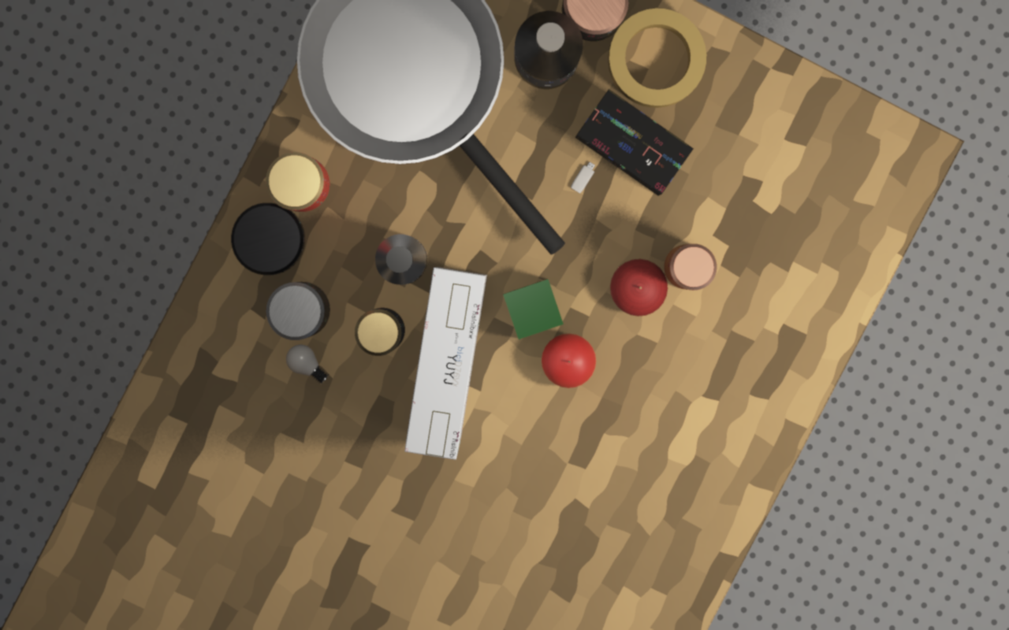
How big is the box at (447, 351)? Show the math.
Real size: about 20.1 cm
Edge pixels: (431, 455), (460, 271)
Apparent size = sqrt((460 - 431)^2 + (455 - 271)^2) = 186 px
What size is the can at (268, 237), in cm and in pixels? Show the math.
Real size: about 8.4 cm
Edge pixels: (268, 202), (268, 275)
Apparent size = 275 - 202 = 73 px
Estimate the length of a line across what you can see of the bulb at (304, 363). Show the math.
Real size: about 5.4 cm
Edge pixels: (290, 349), (322, 381)
Apparent size = sqrt((322 - 290)^2 + (381 - 349)^2) = 45 px
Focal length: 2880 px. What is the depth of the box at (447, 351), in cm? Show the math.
Depth = focal length * real size / apparent size = 2880 * 20.1 / 186 = 311.2 cm
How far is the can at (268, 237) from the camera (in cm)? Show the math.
Depth = focal length * real size / apparent size = 2880 * 8.4 / 73 = 331.4 cm
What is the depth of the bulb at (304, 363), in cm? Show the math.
Depth = focal length * real size / apparent size = 2880 * 5.4 / 45 = 345.6 cm
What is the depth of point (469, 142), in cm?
334.0
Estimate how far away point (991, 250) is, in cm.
415.4
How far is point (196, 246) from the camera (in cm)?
415.3
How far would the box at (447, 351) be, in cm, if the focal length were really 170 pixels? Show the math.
Depth = focal length * real size / apparent size = 170 * 20.1 / 186 = 18.4 cm
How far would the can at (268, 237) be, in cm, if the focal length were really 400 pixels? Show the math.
Depth = focal length * real size / apparent size = 400 * 8.4 / 73 = 46.0 cm
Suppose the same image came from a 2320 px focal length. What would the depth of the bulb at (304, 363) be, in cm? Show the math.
Depth = focal length * real size / apparent size = 2320 * 5.4 / 45 = 278.4 cm
